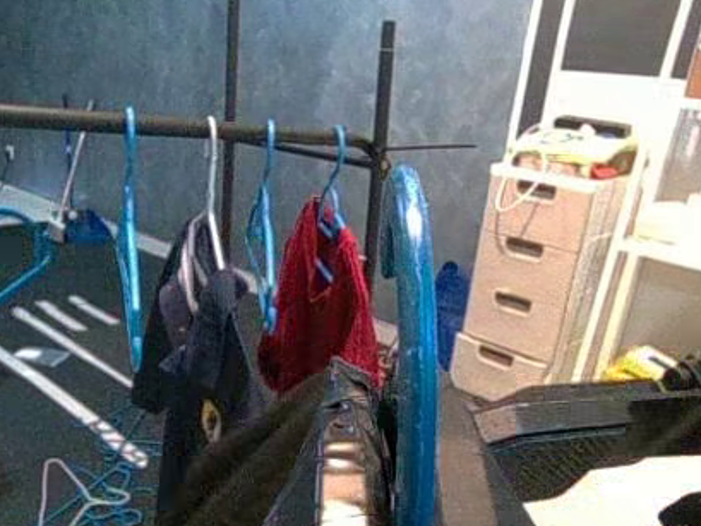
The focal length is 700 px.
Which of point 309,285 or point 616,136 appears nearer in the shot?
point 309,285

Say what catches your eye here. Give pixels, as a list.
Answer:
- hanger (410, 336)

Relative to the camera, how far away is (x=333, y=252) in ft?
2.719

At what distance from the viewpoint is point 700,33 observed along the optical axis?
5.317ft

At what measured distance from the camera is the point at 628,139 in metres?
1.605

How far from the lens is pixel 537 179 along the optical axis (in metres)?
1.548

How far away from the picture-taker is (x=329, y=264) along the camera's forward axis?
84.2 cm

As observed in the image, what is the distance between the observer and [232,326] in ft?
2.250

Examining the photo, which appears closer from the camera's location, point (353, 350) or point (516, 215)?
point (353, 350)

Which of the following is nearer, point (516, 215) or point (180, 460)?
point (180, 460)

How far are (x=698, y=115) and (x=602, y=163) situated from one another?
0.302 m

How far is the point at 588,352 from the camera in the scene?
5.704 feet

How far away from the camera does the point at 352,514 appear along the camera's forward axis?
0.219 ft

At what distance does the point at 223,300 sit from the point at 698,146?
1334 mm

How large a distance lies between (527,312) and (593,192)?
0.306 m

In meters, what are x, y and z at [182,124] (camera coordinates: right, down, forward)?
(-0.172, -0.141, 0.710)

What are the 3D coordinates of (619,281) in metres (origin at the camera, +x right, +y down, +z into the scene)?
(0.642, 0.048, 1.721)

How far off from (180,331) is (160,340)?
4.6 cm
